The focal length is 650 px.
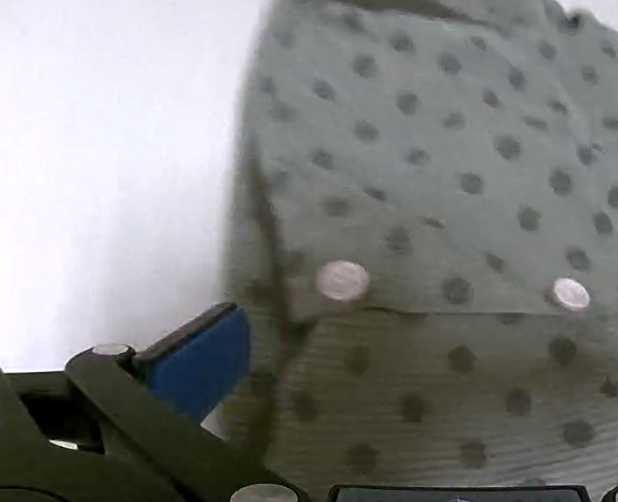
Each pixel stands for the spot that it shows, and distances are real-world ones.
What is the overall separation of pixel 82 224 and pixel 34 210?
0.02 m

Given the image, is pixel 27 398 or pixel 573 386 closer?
pixel 27 398

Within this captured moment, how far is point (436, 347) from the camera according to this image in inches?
7.62

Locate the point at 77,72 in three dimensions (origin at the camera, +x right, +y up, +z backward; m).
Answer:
(-0.099, 0.069, -0.252)

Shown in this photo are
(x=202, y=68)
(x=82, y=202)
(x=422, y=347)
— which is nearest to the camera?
(x=422, y=347)

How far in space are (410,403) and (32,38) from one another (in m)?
0.21

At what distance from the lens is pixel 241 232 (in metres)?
0.24

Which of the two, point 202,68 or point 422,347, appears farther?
point 202,68

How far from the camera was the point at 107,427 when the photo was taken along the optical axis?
8.5 cm

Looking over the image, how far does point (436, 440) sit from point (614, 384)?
6.5 cm

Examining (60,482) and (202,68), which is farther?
(202,68)

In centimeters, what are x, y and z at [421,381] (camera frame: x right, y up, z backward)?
(3.2, -3.9, -18.8)

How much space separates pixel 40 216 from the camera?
0.717 feet

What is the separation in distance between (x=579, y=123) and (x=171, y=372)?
0.769 ft

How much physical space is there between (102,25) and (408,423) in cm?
20.9

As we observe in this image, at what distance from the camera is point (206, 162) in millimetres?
253

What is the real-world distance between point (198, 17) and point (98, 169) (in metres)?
0.10

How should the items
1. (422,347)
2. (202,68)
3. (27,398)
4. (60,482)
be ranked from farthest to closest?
1. (202,68)
2. (422,347)
3. (27,398)
4. (60,482)

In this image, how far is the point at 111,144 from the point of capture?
0.24 meters

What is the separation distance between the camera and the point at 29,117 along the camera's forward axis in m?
0.23

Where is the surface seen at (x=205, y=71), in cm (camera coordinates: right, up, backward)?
(-4.7, 7.6, -27.5)

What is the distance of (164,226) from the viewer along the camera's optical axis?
0.23 m

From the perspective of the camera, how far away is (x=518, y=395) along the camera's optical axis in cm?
19.0
